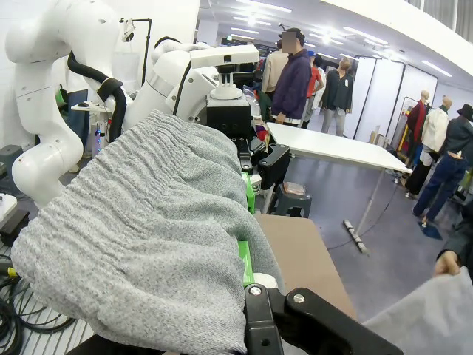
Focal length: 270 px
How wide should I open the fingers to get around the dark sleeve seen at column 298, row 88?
0.19 m
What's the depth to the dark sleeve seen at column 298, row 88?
2.41 m
